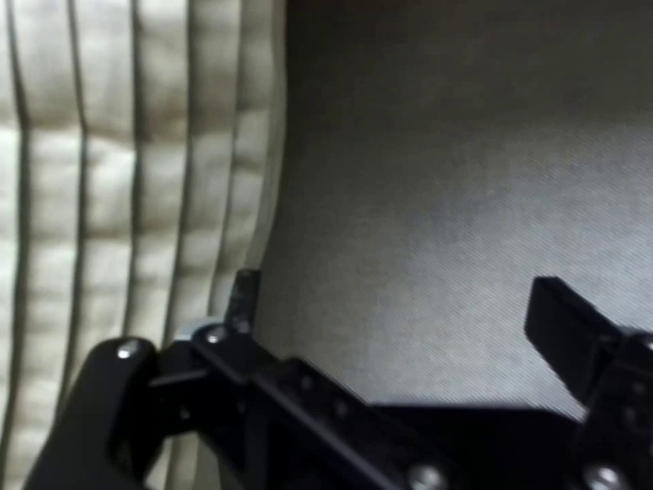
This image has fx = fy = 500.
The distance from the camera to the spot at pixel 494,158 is 22.9 cm.
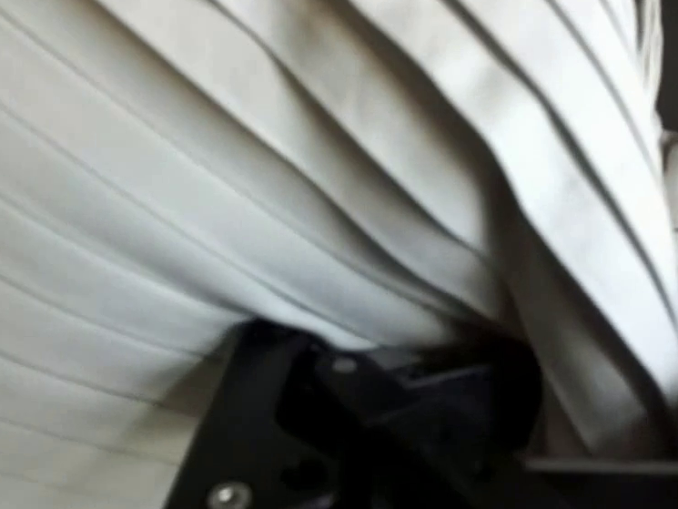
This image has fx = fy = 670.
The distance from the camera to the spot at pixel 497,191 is 11.9 cm.
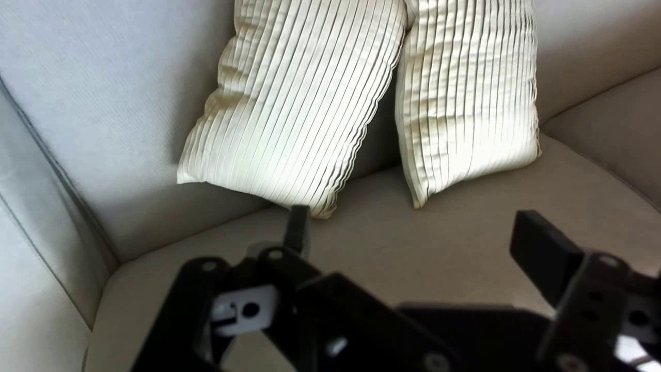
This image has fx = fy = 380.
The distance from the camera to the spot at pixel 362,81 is 56.5 cm.
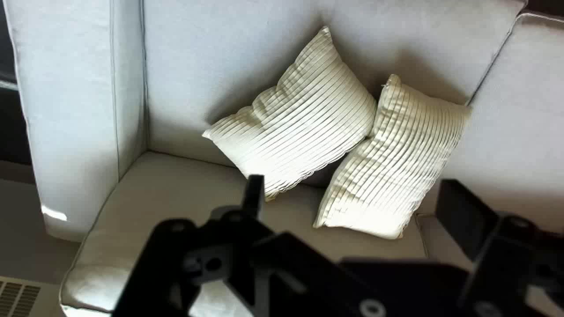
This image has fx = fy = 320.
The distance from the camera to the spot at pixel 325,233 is 91.7 cm.
